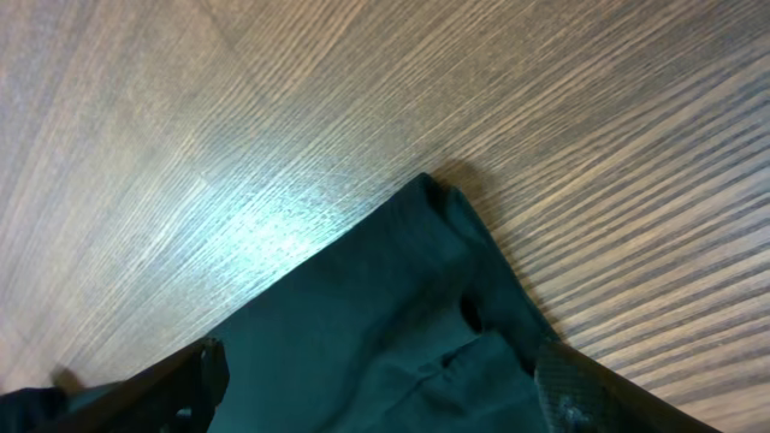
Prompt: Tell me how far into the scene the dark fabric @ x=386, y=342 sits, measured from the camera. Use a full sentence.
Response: Measured from the camera, the dark fabric @ x=386, y=342 is 21.5cm away.

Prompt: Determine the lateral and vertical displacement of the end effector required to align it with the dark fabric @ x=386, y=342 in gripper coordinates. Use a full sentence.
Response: Aligning the claw with the dark fabric @ x=386, y=342 in the tool frame takes 0.2cm to the right and 8.1cm down.

